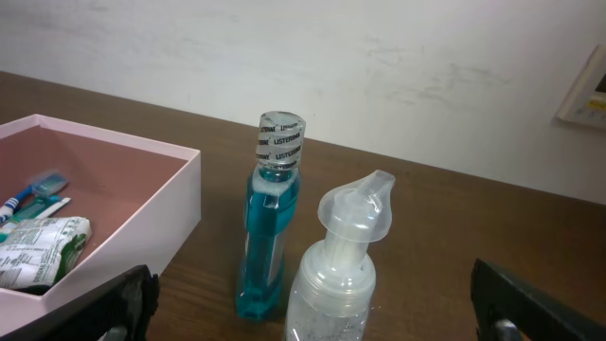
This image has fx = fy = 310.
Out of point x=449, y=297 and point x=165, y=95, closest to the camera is point x=449, y=297.
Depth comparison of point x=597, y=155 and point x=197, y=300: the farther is point x=597, y=155.
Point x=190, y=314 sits 26 centimeters from the camera.
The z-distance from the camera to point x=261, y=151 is 21 centimeters.
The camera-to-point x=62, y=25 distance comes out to 62 centimeters.
